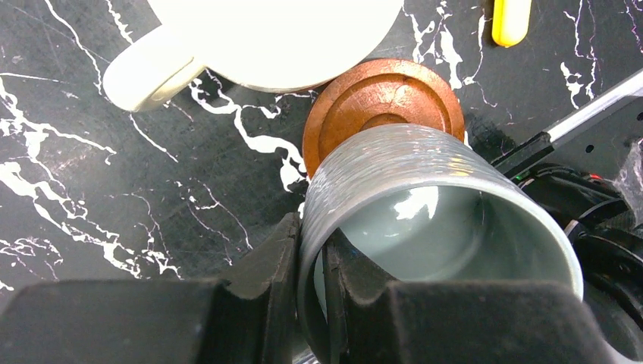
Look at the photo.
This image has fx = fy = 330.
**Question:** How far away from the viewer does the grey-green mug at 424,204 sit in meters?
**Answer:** The range from the camera to the grey-green mug at 424,204 is 0.178 metres.

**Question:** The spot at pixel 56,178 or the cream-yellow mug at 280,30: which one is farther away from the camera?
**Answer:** Of the pair the spot at pixel 56,178 and the cream-yellow mug at 280,30, the one farther out is the spot at pixel 56,178.

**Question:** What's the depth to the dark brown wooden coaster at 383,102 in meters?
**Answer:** The camera's distance to the dark brown wooden coaster at 383,102 comes out to 0.208 metres.

